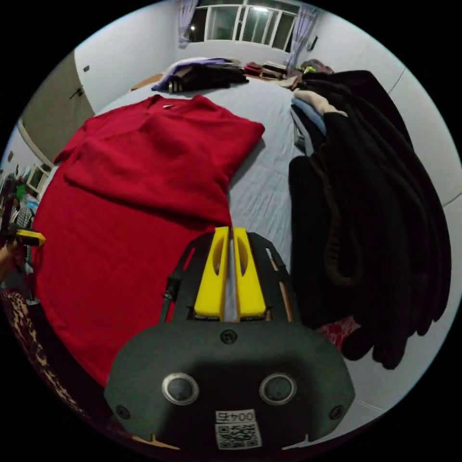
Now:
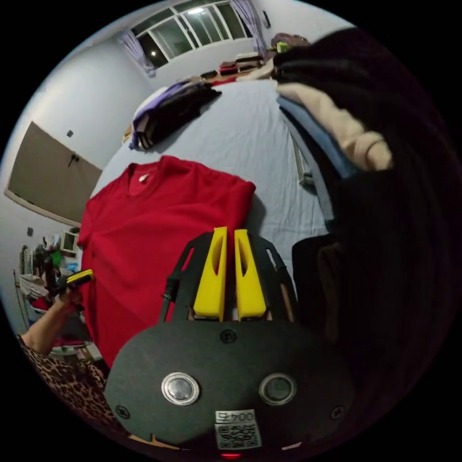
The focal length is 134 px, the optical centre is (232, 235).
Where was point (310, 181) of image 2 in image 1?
[302, 142]
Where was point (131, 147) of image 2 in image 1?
[153, 89]
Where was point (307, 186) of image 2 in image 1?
[299, 146]
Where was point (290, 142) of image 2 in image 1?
[292, 125]
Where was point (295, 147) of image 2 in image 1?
[295, 127]
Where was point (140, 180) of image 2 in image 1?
[164, 106]
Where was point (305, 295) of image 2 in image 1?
[301, 179]
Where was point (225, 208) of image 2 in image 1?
[245, 133]
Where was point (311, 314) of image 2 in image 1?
[308, 188]
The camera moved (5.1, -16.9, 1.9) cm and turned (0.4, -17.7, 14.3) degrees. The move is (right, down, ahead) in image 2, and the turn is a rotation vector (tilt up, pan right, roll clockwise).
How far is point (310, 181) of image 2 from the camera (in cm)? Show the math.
Match in image 1: (302, 142)
Lens distortion: too large to triangulate
Estimated depth ~ 16.8 cm
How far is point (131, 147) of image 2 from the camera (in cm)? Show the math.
Match in image 1: (153, 89)
Lens distortion: too large to triangulate
Estimated depth ~ 39.0 cm
